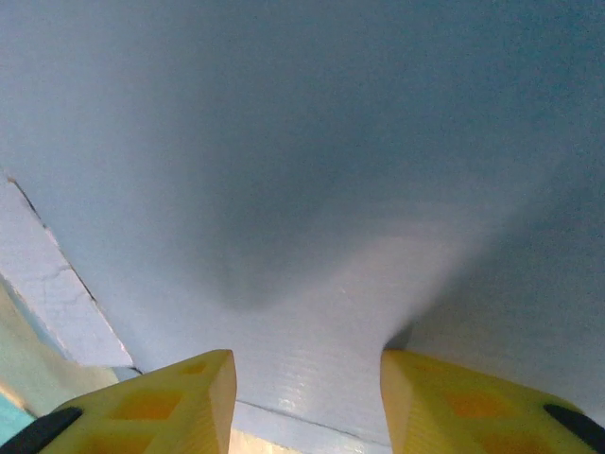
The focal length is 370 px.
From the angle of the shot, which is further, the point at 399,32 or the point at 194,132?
the point at 194,132

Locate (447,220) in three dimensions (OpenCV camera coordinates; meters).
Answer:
(0.025, -0.002, 0.064)

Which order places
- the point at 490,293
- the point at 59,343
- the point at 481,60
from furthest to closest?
1. the point at 59,343
2. the point at 490,293
3. the point at 481,60

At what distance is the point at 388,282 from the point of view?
0.254ft

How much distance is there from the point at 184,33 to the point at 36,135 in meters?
0.06

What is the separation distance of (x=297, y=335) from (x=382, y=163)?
0.188ft

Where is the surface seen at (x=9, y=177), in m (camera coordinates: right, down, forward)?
(-0.091, -0.017, 0.113)

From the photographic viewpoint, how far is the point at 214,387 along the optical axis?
0.243 feet

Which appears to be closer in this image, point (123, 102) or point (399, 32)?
point (399, 32)

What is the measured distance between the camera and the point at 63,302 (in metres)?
0.15

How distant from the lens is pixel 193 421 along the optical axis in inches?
2.44

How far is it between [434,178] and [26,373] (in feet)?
0.98

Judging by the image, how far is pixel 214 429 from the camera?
0.07m

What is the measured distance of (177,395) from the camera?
7.0cm

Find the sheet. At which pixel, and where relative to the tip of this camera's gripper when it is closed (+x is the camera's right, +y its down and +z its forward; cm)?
[302,142], offset (-0.2, -5.0, -2.7)

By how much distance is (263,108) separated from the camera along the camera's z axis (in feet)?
0.21

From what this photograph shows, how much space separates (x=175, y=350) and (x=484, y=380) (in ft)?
0.35

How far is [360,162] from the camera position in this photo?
0.211ft
